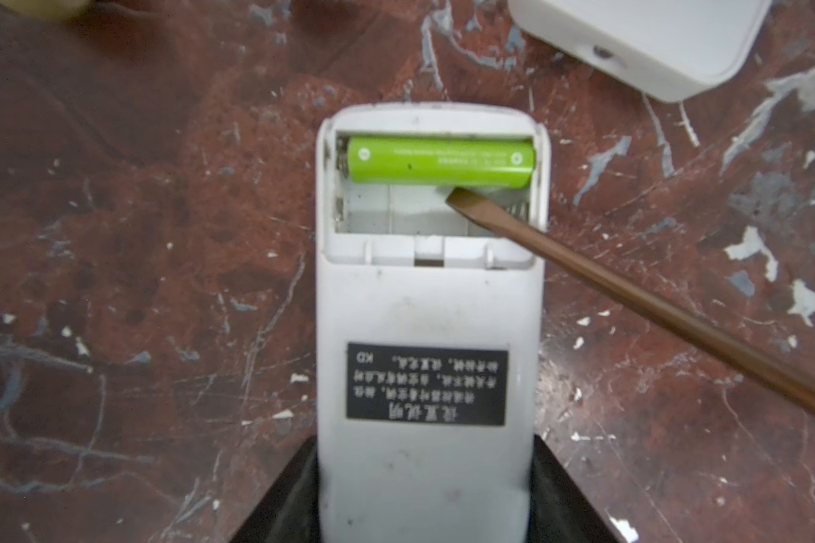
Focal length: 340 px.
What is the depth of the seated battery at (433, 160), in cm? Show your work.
Real span ≈ 4.2 cm
Edges: (345, 158), (534, 164)
Span in pixels = √((534 − 345)² + (164 − 158)²) = 189 px
Distance from the camera = focal length × real span ÷ span in pixels = 340 × 4.2 ÷ 189 = 7.6 cm
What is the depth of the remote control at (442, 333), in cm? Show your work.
Real span ≈ 5.1 cm
Edges: (316, 333), (540, 333)
Span in pixels = 540 − 316 = 224 px
Distance from the camera = focal length × real span ÷ span in pixels = 340 × 5.1 ÷ 224 = 7.7 cm
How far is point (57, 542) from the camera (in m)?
0.10
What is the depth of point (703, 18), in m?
0.07
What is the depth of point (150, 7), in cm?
8.5
